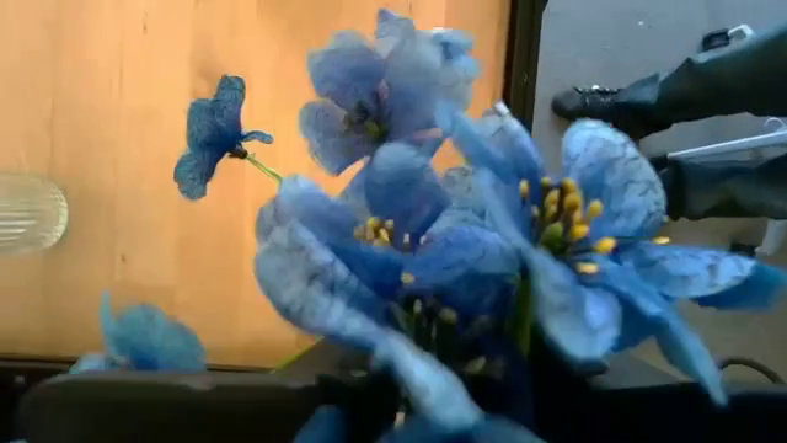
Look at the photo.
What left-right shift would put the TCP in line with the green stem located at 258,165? 111 millimetres to the left
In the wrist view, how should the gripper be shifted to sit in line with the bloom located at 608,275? 30 millimetres to the right, then 21 millimetres up
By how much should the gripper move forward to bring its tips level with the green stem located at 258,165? 188 millimetres
